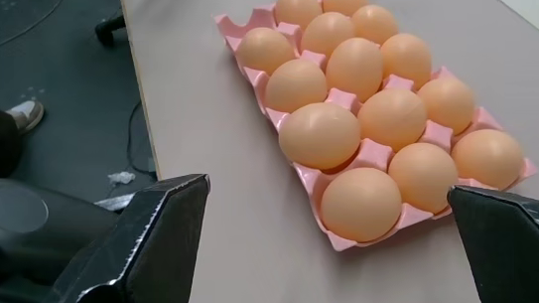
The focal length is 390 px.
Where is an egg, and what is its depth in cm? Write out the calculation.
Location: (361, 203)
Endpoints: (321, 205), (401, 205)
Apparent size = 401 - 321 = 80 px
True size: about 4.3 cm
Depth = focal length * true size / apparent size = 390 * 4.3 / 80 = 21.0 cm
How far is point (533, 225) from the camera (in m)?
0.070
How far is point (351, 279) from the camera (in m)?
0.214
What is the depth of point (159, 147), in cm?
27.2
